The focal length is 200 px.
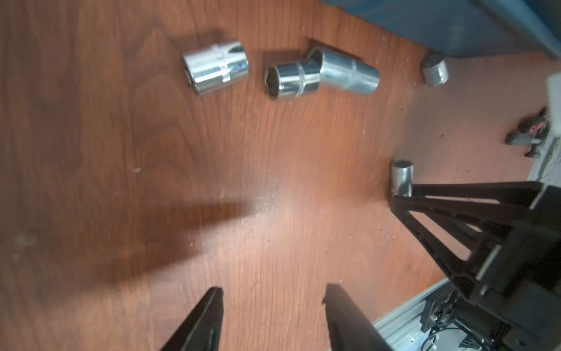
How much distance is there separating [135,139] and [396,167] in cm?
19.5

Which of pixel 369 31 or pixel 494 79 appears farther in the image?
pixel 494 79

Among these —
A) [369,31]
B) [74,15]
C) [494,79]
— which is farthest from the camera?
[494,79]

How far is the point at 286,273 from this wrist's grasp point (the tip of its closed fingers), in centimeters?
6.4

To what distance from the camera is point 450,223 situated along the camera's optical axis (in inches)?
6.49

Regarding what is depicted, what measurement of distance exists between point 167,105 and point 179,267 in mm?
81

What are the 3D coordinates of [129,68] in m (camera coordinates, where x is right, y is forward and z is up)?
(-0.060, 0.079, 0.042)

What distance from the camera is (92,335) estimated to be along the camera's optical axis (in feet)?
0.33

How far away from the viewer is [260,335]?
0.16m

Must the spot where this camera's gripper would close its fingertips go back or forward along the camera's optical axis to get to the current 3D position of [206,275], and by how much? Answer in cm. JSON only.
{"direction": "forward", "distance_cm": 2.6}

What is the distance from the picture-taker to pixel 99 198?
85 millimetres

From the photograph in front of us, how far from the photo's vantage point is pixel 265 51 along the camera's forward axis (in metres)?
0.10

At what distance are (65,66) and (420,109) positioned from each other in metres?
0.24

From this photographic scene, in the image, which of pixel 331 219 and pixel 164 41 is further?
pixel 331 219

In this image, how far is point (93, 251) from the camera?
90 mm

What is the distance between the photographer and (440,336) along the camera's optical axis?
0.39m

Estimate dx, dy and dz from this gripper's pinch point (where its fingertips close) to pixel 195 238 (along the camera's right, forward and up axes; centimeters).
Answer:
(-4.7, 1.6, 1.8)

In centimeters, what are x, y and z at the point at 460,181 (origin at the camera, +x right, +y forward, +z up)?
(25.5, 27.3, -0.4)

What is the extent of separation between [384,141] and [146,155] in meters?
0.17

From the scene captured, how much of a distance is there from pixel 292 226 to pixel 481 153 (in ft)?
1.05

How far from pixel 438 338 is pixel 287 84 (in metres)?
0.56

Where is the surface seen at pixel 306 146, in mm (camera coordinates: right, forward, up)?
(20, 133, 20)

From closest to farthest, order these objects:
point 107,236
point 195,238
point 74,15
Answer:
1. point 74,15
2. point 107,236
3. point 195,238

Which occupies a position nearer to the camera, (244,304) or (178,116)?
(178,116)

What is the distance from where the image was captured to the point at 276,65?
95 millimetres

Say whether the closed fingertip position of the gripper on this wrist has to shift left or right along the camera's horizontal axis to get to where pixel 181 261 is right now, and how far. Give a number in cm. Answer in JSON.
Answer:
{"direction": "left", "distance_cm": 5.4}

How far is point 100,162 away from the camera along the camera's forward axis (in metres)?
0.08
